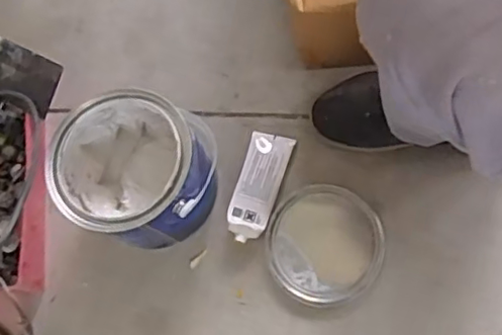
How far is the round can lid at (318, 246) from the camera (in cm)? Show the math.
Opposite edges: (325, 184), (325, 308)
Physical size ≈ 14.9 cm
Apparent size = 308 − 184 = 124 px
Focal length ≈ 600 px
Distance = focal length × physical size / apparent size = 600 × 14.9 / 124 = 72.1 cm
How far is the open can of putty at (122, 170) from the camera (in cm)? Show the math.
Opposite edges: (46, 170), (217, 170)
Physical size ≈ 19.5 cm
Apparent size = 217 − 46 = 171 px
Distance = focal length × physical size / apparent size = 600 × 19.5 / 171 = 68.4 cm
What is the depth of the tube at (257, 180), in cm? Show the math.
Opposite edges: (274, 134), (240, 242)
Physical size ≈ 14.0 cm
Apparent size = √((274 − 240)² + (242 − 134)²) = 113 px
Distance = focal length × physical size / apparent size = 600 × 14.0 / 113 = 74.3 cm
